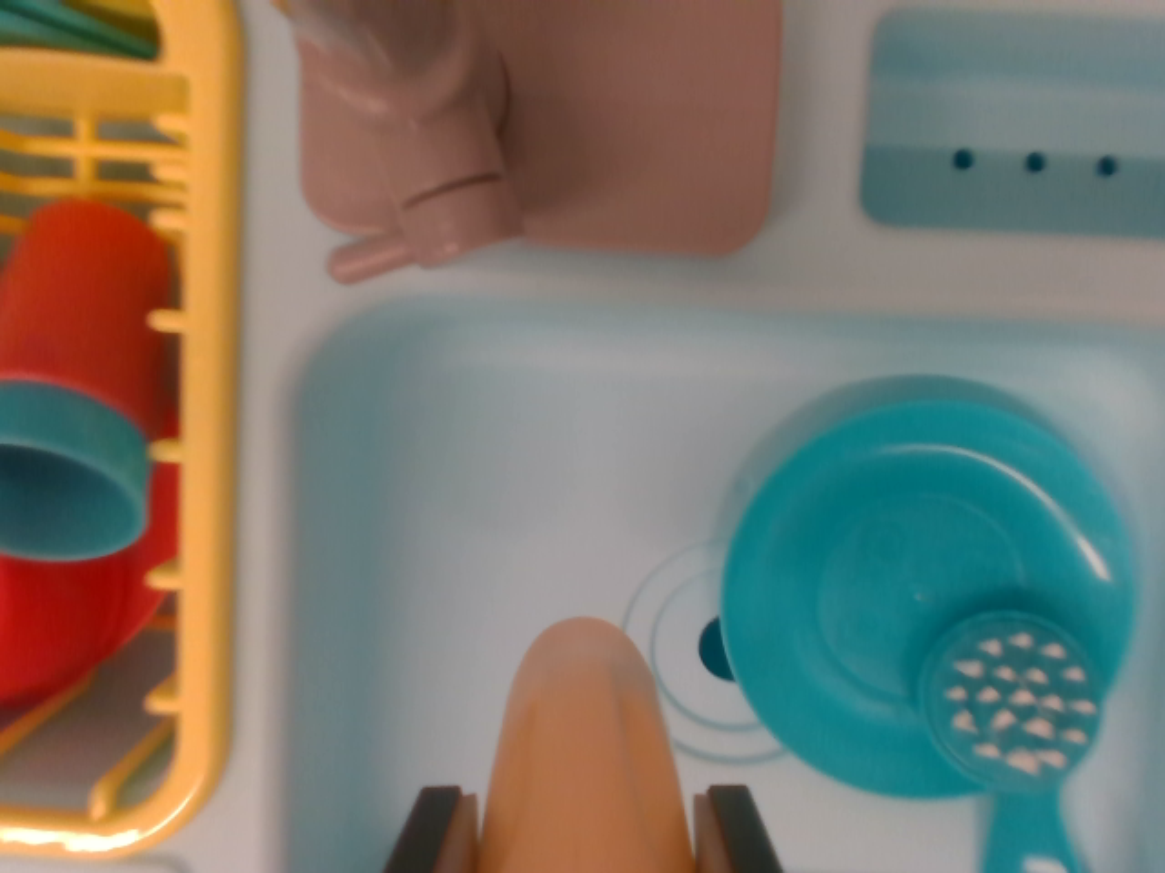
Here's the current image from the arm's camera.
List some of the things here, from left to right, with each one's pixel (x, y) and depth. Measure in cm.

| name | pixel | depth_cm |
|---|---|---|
| red cup | [59, 621] | 24.7 |
| red cup | [79, 288] | 22.5 |
| yellow dish rack | [159, 140] | 25.5 |
| brown toy faucet | [406, 100] | 15.5 |
| teal plastic bowl | [896, 526] | 27.4 |
| teal scrub brush | [1011, 701] | 25.5 |

